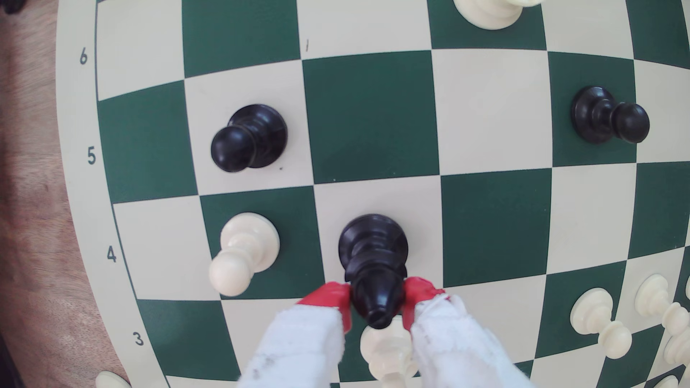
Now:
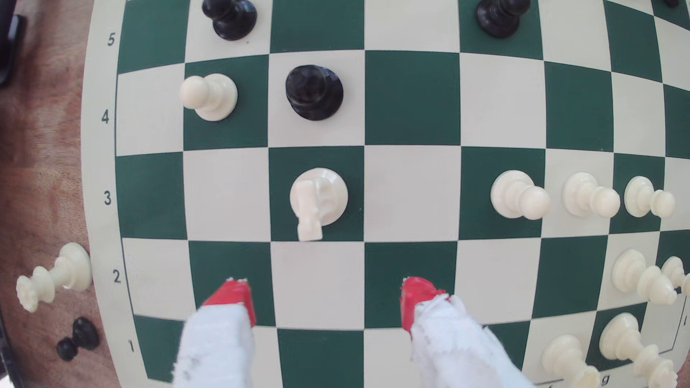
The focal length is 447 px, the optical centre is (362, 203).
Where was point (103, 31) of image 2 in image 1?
[77, 142]
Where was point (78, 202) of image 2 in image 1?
[104, 337]
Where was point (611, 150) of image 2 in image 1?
[680, 246]
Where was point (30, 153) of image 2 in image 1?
[31, 277]
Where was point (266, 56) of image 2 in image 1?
[309, 189]
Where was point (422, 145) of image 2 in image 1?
[502, 281]
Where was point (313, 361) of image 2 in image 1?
out of view
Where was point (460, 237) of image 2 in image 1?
[532, 357]
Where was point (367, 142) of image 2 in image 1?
[441, 285]
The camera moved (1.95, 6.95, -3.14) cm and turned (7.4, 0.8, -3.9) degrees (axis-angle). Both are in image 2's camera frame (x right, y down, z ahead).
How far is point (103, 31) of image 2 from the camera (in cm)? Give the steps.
Same point in image 1: (77, 142)
Lens distortion: too large to triangulate
Depth ≈ 15.9 cm
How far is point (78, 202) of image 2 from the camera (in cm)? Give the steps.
Same point in image 1: (104, 337)
Lens distortion: too large to triangulate
Depth ≈ 17.3 cm
